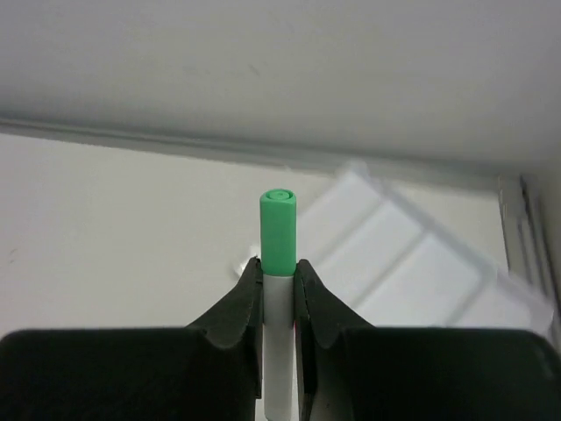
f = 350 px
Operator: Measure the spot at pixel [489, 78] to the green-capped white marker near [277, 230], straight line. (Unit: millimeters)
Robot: Approximately 473 mm.
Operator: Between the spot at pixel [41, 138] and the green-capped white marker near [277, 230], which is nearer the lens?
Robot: Looks like the green-capped white marker near [277, 230].
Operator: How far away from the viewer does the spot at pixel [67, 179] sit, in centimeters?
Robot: Around 59.5 cm.
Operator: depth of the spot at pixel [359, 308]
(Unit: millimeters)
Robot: Its depth is about 483 mm.
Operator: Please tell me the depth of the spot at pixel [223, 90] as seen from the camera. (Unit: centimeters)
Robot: Somewhere near 55.8 cm.
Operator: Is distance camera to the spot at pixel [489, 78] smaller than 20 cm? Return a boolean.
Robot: False
